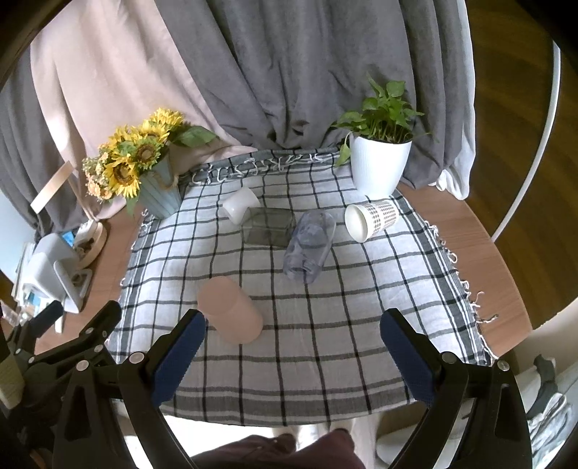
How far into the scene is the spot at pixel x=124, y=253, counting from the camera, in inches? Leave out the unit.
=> 19.0
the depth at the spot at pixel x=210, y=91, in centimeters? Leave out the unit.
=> 44.2
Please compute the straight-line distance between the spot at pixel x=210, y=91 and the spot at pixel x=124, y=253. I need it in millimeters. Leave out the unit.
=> 488
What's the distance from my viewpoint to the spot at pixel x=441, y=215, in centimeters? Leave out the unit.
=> 45.0
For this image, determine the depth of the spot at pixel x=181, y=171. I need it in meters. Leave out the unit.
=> 0.580
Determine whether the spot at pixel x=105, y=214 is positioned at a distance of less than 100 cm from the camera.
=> Yes.
